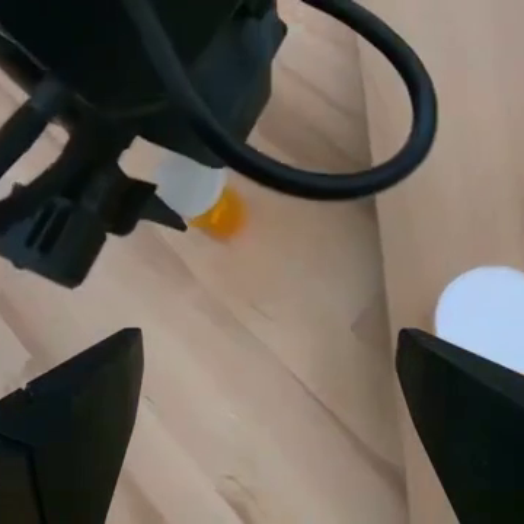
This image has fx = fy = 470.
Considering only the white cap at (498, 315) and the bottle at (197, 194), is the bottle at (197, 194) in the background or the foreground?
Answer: the background
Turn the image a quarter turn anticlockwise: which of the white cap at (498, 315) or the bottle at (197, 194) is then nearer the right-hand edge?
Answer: the white cap
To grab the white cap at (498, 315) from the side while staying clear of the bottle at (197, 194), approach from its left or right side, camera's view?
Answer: right
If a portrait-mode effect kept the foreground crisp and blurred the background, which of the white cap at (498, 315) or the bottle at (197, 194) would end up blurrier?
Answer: the bottle
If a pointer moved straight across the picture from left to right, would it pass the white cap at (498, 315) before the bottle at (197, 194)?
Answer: no
